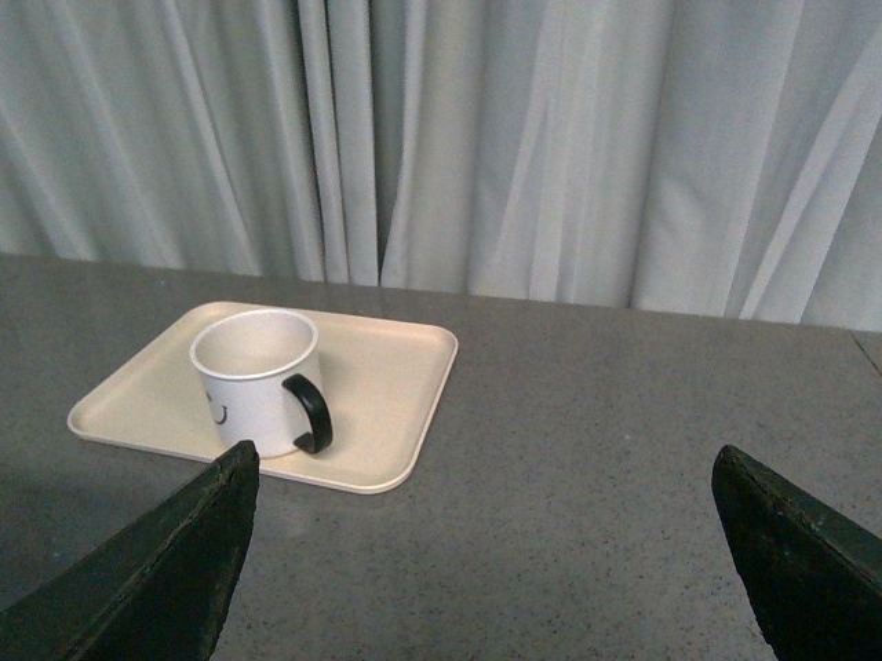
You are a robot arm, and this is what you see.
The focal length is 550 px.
> Which half of the photo should I crop off to keep the mug, left or right?
right
> Trimming one side off the image so that the mug is cut out, which side goes, the left or right?
left
